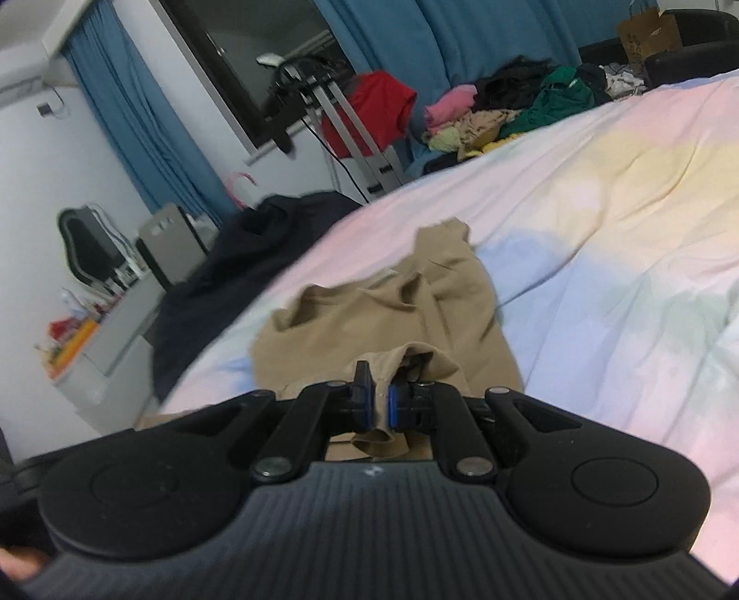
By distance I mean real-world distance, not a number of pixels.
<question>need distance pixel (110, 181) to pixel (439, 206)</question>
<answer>My estimate is 196.8 centimeters.</answer>
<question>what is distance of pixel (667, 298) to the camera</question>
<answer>Its depth is about 20.8 centimeters.</answer>
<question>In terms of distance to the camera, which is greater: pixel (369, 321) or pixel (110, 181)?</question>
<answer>pixel (110, 181)</answer>
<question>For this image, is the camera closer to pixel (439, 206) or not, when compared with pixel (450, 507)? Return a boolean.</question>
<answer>false</answer>
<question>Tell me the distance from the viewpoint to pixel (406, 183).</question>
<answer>130.3 centimeters.</answer>
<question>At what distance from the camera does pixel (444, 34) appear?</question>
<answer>Depth: 113.0 centimeters.</answer>
